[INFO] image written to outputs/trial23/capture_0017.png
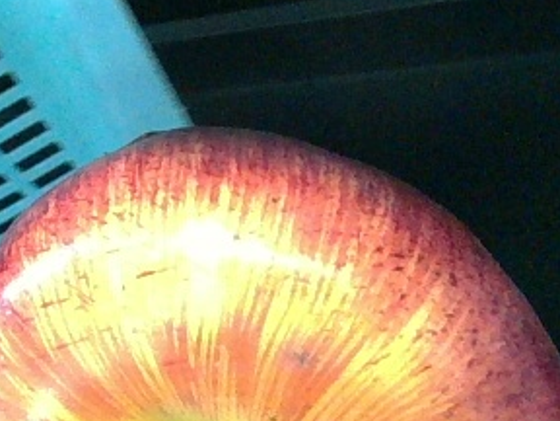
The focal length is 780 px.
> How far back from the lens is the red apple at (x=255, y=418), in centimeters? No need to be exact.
7 cm
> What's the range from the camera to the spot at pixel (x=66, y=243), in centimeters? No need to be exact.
7 cm
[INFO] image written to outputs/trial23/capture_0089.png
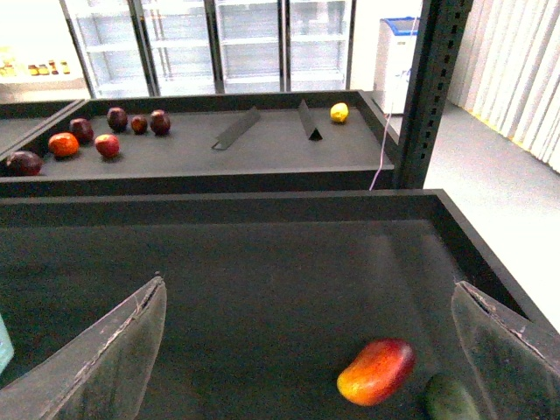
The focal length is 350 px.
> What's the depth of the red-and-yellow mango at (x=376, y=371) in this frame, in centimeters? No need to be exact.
45 cm
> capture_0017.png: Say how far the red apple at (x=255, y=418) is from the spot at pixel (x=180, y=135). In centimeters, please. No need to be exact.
3 cm
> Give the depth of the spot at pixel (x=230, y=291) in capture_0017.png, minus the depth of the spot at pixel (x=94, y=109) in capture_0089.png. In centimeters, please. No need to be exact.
-138 cm
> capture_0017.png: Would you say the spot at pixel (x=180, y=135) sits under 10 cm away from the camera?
Yes
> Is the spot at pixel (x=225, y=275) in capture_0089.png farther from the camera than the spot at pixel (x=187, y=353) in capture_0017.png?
Yes
